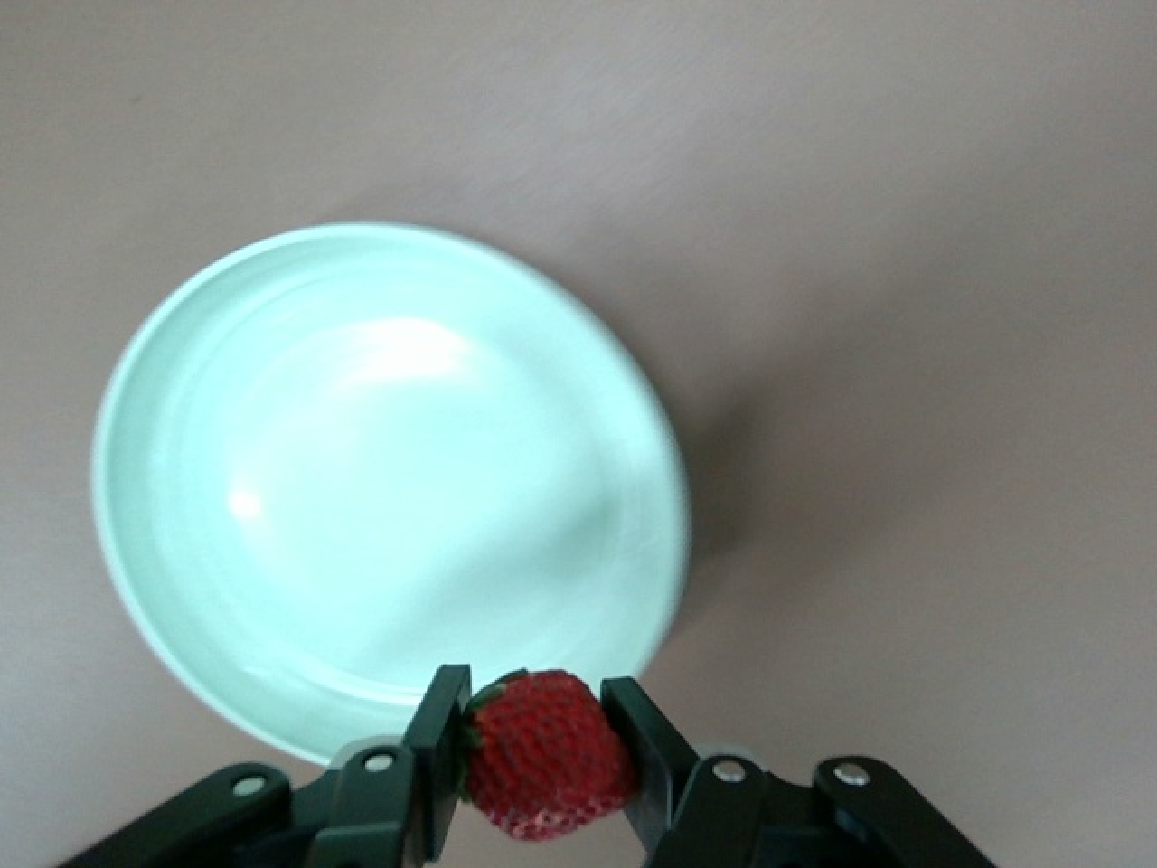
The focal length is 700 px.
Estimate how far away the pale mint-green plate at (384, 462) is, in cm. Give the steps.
Actual span ~ 19.4 cm
Opposite edges: (106, 553), (654, 399)
Span in pixels = sqrt((654 - 106)**2 + (553 - 399)**2) = 569 px
Depth = focal length * actual span / span in pixels = 700 * 19.4 / 569 = 23.9 cm
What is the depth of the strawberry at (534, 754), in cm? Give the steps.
Actual span ~ 3.1 cm
Opposite edges: (501, 680), (569, 830)
Span in pixels = sqrt((569 - 501)**2 + (830 - 680)**2) = 165 px
Depth = focal length * actual span / span in pixels = 700 * 3.1 / 165 = 13.2 cm
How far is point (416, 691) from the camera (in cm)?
26.6
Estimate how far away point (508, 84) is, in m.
0.217
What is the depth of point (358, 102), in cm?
22.1
